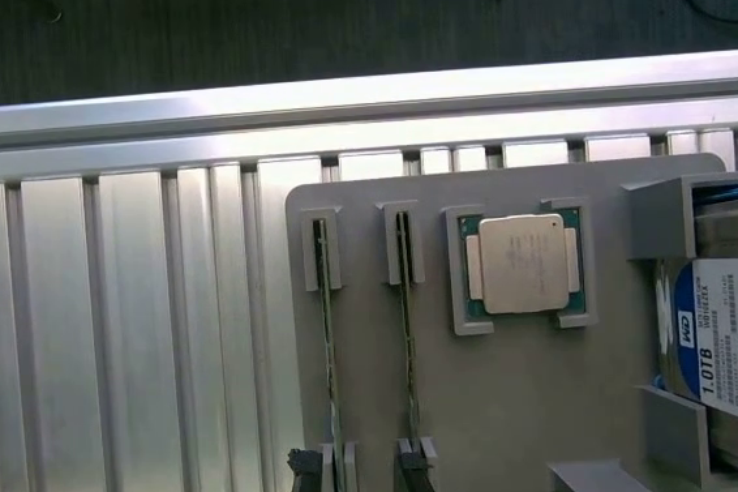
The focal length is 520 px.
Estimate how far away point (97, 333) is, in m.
0.255
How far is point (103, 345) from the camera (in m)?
0.255
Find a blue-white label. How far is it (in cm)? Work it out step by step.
Location: (712, 295)
Opposite edges: (712, 260), (712, 406)
Span in pixels = 406 - 260 = 146 px
True span: about 5.8 cm
Depth = focal length * true span / span in pixels = 520 * 5.8 / 146 = 20.7 cm
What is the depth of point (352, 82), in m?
0.251
